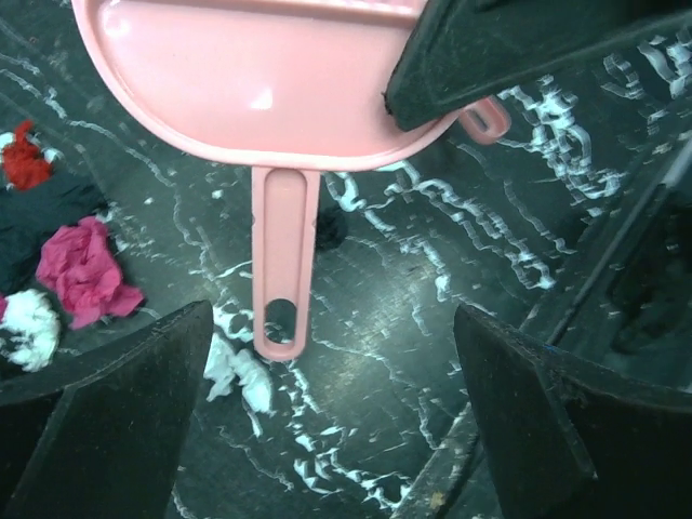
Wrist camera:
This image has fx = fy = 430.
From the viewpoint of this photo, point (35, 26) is 30.7 centimetres away.
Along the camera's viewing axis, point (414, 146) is 13.6 centimetres out.
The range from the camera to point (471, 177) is 36.1 centimetres.
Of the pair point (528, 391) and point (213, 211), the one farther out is point (213, 211).
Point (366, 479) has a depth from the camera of 31.5 centimetres.
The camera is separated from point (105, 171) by 30.4 centimetres.
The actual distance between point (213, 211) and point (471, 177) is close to 21.5 centimetres.
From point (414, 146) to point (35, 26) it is 32.9 centimetres.
